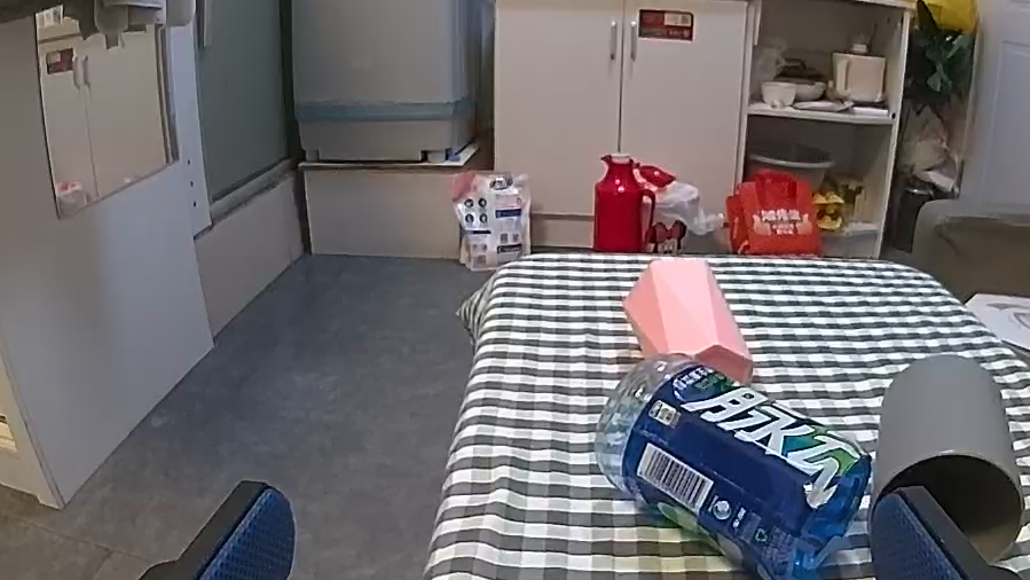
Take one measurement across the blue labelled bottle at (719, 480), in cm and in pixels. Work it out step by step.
Real size ≈ 6.5 cm
Opposite edges: (691, 531), (766, 396)
Apparent size = √((766 - 691)² + (531 - 396)²) = 154 px
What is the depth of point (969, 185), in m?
2.035
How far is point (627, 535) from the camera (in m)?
0.306
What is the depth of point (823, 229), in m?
2.003
